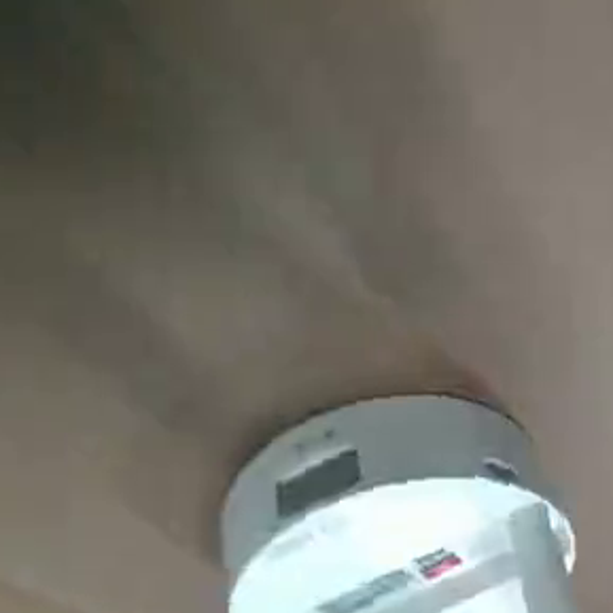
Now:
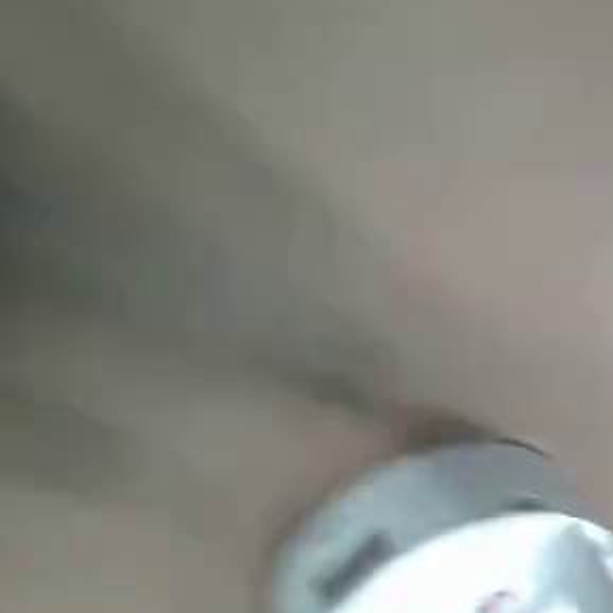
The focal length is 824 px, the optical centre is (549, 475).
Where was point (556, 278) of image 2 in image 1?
[597, 270]
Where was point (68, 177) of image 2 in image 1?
[172, 16]
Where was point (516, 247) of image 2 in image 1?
[569, 227]
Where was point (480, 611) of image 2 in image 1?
[421, 567]
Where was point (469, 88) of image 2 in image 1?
[575, 60]
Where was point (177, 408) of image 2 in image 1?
[199, 277]
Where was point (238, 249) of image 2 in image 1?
[310, 141]
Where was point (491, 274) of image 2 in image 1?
[537, 245]
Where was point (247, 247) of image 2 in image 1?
[319, 142]
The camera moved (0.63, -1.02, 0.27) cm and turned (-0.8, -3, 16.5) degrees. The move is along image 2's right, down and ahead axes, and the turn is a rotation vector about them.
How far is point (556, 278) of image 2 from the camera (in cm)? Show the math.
Same point in image 1: (597, 270)
Lens distortion: small
Without the rotation = (597, 270) rotated by (0.8, 3, -16.5) degrees = (578, 246)
Shift in y = 246 − 278 = -32 px
Pixels from centre = 246 − 475 = -229 px
Depth = (focal length × move down − pixels from centre × move ahead) / shift = (824 × (-1.02) − (-229) × 0.27) / (-32) = (-840.48 − (-61.83)) / (-32) = -778.65 / (-32) = 24.3 cm
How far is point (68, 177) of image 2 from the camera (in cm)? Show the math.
Same point in image 1: (172, 16)
Lens distortion: too large to triangulate
Depth ≈ 16.5 cm
